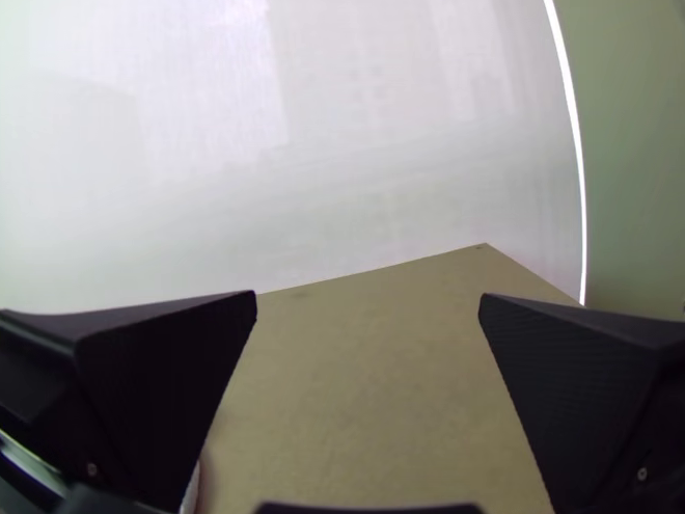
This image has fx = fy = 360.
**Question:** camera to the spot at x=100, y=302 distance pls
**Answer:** 593 mm.

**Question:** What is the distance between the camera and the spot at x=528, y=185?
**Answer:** 594 mm.

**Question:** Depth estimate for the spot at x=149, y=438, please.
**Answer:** 57 mm.

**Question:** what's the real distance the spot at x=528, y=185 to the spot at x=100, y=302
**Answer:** 866 mm.

